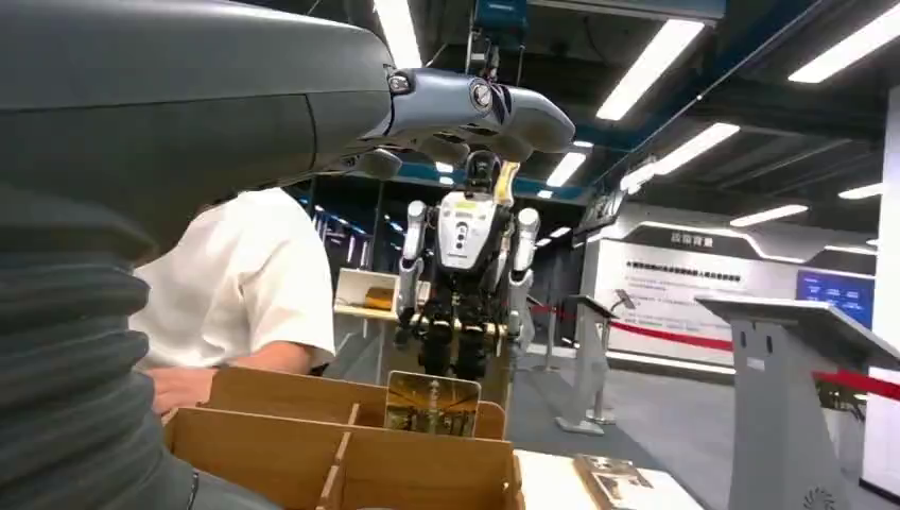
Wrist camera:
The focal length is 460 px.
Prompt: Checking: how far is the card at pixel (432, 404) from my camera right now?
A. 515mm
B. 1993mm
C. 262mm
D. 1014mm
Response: C.

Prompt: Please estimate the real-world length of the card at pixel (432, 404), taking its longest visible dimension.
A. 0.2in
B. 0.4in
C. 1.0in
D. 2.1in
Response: D.

